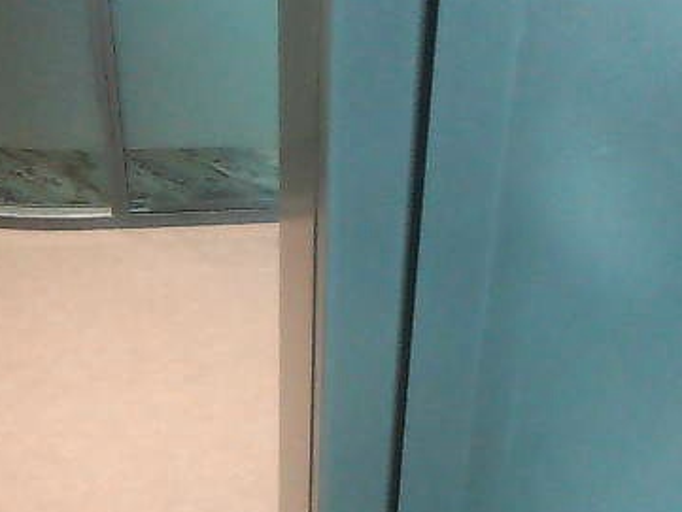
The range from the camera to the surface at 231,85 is 2.4 meters.
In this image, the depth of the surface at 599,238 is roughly 0.3 meters.
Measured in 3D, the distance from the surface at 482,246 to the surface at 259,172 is 2.3 meters.
